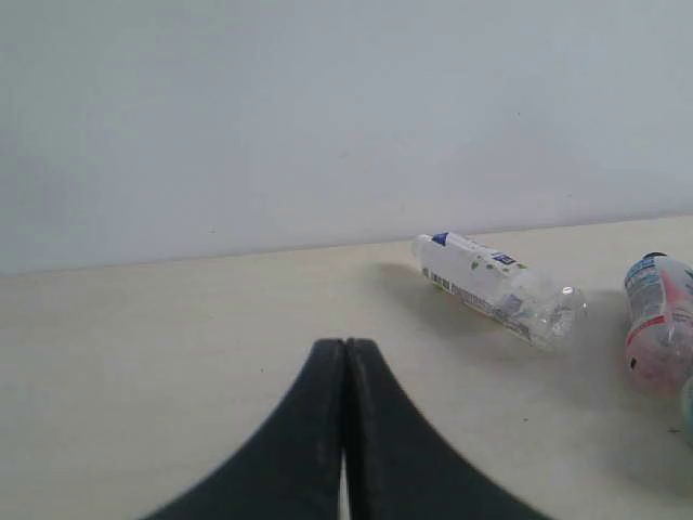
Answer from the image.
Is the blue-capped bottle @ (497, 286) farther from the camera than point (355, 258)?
No.

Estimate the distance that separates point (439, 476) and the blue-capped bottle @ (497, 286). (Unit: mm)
461

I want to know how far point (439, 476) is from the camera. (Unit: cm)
6.8

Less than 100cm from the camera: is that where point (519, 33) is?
Yes.

